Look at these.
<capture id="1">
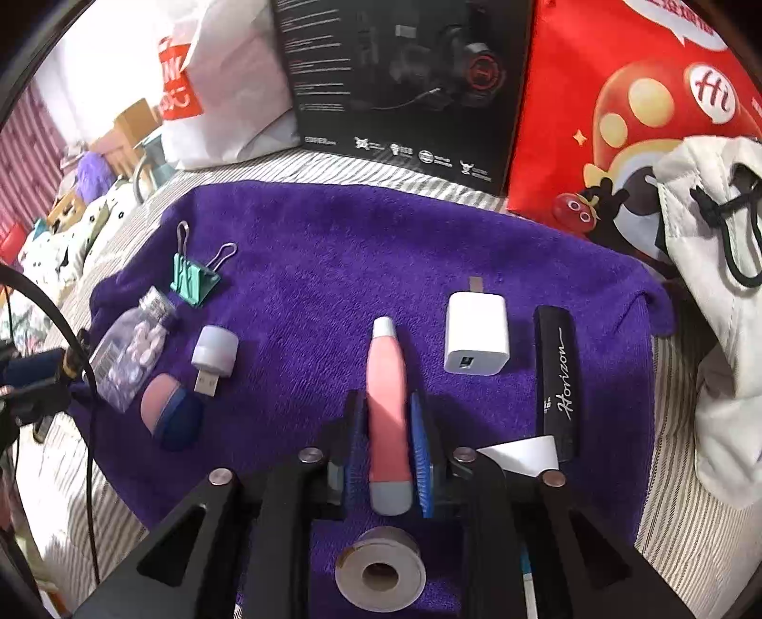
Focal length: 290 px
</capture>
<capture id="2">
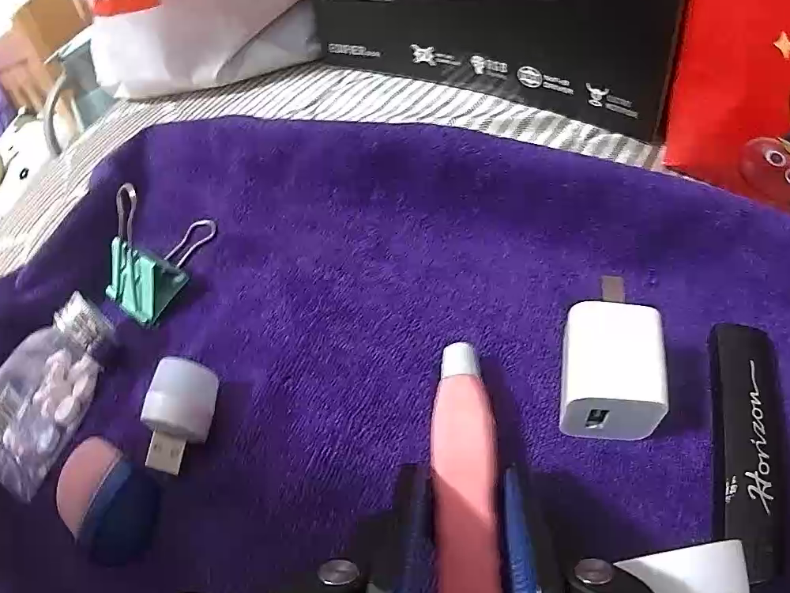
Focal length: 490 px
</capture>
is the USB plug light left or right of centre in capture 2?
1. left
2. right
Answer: 1
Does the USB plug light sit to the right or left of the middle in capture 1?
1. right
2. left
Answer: 2
